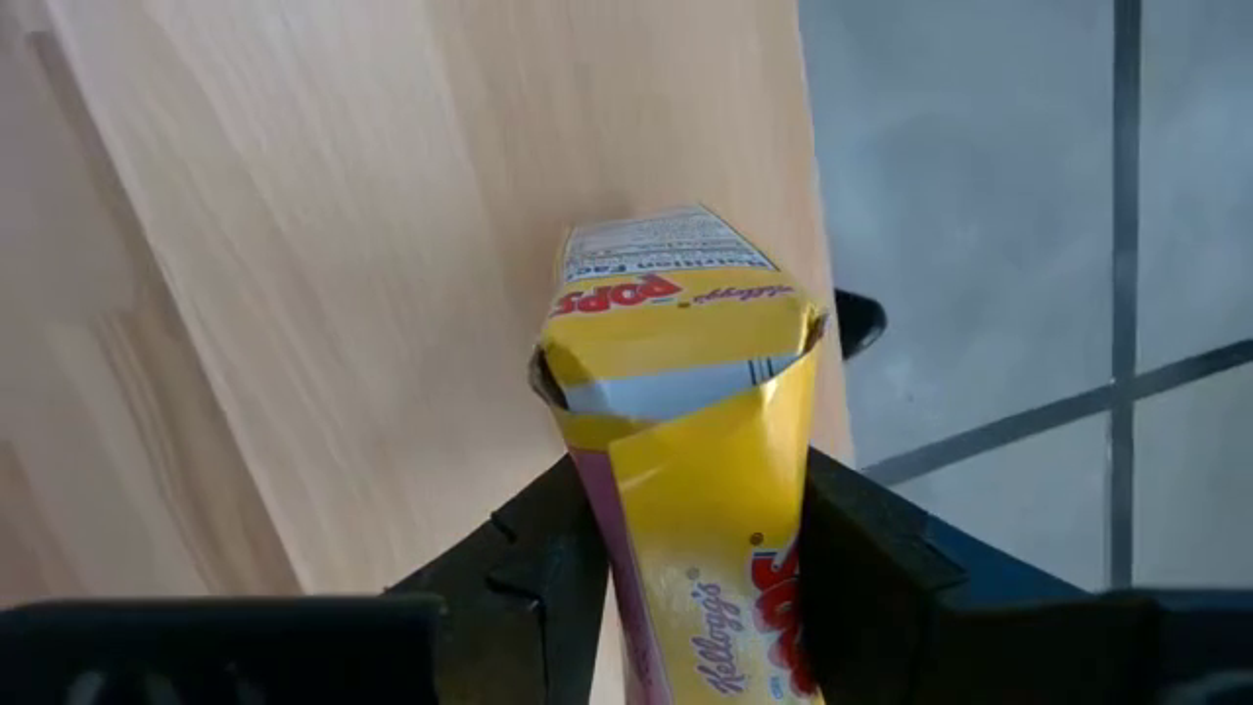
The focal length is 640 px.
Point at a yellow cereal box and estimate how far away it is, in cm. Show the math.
Location: (672, 365)
Endpoints: (573, 453), (806, 457)
Size in pixels = √((806 − 573)² + (457 − 453)²) = 233 px
Real size ≈ 2.8 cm
Distance from the camera = focal length × real size / size in pixels = 640 × 2.8 / 233 = 7.7 cm
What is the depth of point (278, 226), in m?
0.17
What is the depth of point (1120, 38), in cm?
134.9
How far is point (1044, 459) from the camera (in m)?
1.58
